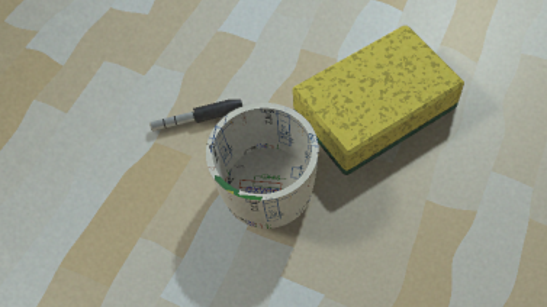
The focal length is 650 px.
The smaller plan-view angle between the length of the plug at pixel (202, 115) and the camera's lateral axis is 15 deg.
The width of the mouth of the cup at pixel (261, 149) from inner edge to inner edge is 5.7cm.
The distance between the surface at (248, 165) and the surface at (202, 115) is 4.9cm.
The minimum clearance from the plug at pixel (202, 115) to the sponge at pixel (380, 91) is 3.4cm.
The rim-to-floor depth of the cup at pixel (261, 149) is 4.1cm.
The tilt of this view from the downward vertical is 30 deg.
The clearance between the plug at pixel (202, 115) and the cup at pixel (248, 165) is 3.0cm.
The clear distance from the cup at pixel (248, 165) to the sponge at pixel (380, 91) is 1.3cm.
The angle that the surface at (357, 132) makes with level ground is 0 deg.
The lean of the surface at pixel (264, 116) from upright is 3 deg.
